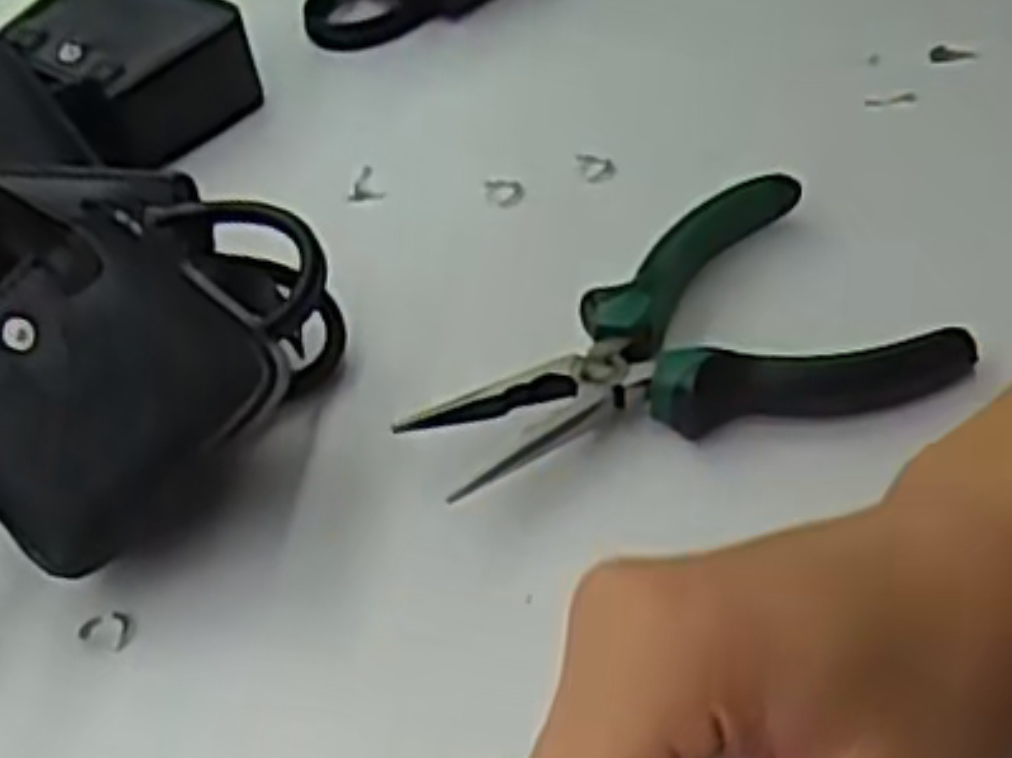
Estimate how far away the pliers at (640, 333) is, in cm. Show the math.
Opposite edges: (470, 479), (971, 376)
Physical span across the line of sight ≈ 14.7 cm
Apparent span = √((971 - 470)² + (479 - 376)²) = 511 px
Focal length ≈ 1420 px
Distance from the camera = focal length × physical span / apparent span = 1420 × 14.7 / 511 = 40.8 cm
